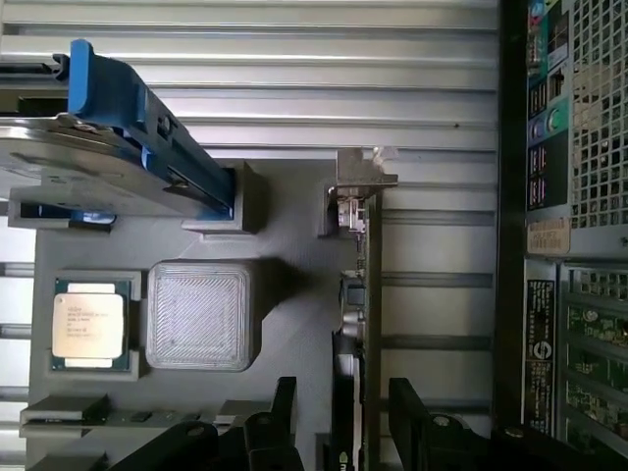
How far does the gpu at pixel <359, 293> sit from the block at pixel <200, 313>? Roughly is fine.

Just about 8 centimetres.

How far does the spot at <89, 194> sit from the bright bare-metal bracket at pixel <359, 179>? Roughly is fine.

Just about 12 centimetres.

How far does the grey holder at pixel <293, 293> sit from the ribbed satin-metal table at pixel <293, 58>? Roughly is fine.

Just about 15 centimetres.

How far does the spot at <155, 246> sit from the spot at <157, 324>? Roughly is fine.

Just about 16 centimetres.

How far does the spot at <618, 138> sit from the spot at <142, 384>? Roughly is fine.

Just about 28 centimetres.

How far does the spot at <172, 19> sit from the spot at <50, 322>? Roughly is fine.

Just about 21 centimetres.

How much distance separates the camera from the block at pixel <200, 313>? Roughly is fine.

The camera is 10 centimetres from the block at pixel <200, 313>.

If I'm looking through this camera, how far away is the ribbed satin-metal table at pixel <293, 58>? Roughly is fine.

25 centimetres from the camera.

